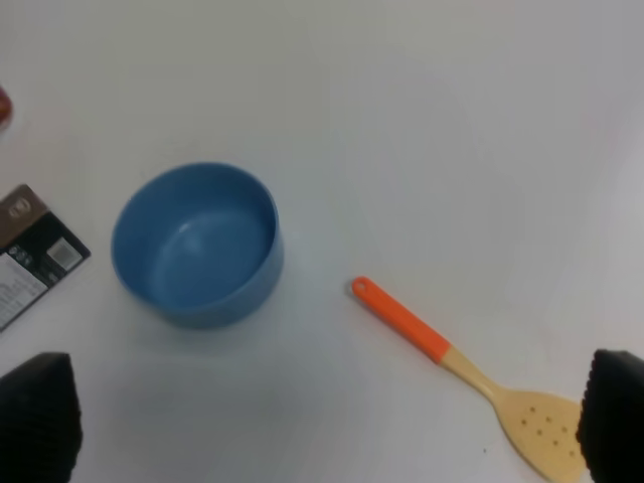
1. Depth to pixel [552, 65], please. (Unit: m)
0.520 meters.
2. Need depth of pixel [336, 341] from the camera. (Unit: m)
0.420 meters.
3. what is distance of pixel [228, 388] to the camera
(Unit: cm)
41.1 centimeters.
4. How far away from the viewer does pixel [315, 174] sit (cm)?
49.1 centimeters.
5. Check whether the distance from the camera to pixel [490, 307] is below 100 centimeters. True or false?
True.
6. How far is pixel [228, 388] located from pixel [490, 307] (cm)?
18.6 centimeters.
